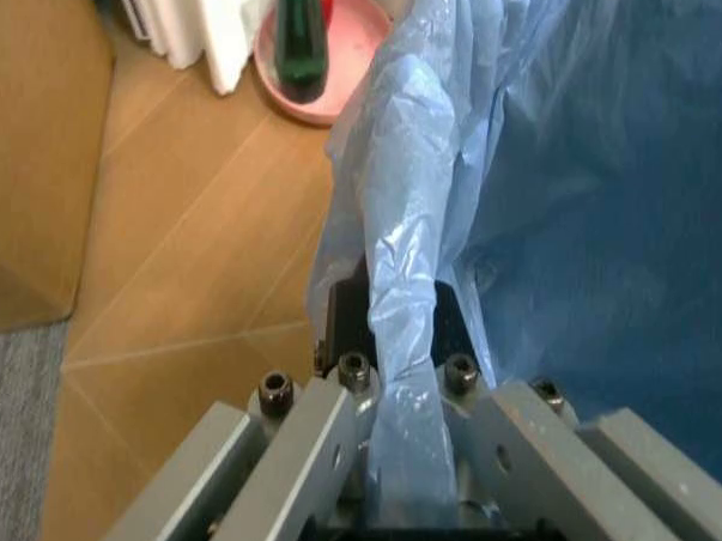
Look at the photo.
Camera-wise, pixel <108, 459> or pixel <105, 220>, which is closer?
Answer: pixel <108, 459>
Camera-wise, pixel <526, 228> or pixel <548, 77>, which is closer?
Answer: pixel <548, 77>
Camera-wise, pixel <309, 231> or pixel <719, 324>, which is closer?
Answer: pixel <719, 324>
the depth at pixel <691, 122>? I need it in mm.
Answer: 182 mm
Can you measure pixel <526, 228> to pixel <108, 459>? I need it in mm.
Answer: 441 mm
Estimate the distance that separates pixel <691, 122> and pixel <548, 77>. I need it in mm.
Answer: 64 mm
